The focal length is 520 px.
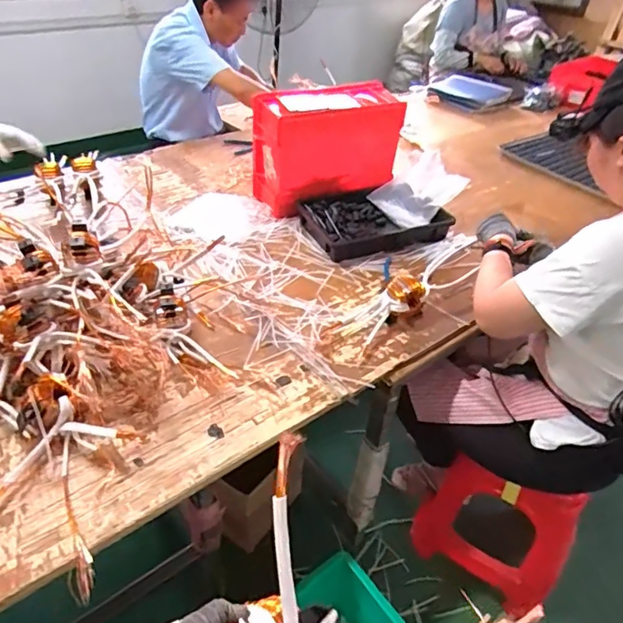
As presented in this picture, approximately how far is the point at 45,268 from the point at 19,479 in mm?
342

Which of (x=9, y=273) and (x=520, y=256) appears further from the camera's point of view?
(x=520, y=256)

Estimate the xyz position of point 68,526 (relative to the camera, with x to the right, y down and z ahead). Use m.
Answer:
(-0.342, 0.303, 0.726)

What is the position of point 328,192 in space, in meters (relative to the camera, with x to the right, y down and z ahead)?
(0.047, -0.327, 1.414)

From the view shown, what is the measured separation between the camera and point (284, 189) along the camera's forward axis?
4.486 feet

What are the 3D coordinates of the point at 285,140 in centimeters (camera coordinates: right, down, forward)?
(-6.4, -42.5, 128.4)

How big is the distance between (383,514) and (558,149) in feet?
4.374

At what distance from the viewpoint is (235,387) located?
0.933 meters

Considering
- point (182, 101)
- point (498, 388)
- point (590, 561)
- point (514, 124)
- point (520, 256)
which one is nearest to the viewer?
point (498, 388)

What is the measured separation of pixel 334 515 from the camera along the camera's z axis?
1558 millimetres

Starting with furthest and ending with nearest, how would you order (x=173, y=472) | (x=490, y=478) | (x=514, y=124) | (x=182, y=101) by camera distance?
(x=514, y=124) → (x=182, y=101) → (x=490, y=478) → (x=173, y=472)

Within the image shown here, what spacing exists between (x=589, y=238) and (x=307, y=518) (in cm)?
113.0

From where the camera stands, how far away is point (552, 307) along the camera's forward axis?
2.949 ft

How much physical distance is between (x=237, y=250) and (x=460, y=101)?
1.441 m

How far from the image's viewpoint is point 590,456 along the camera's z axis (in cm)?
106.9

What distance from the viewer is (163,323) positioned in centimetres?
96.3

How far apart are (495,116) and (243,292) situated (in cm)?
152.4

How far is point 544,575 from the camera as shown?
1226 mm

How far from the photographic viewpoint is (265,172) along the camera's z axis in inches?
53.70

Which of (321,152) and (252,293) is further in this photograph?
(321,152)

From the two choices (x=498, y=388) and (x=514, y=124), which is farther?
(x=514, y=124)

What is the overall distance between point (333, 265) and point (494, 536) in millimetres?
967

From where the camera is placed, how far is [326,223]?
134.0 cm
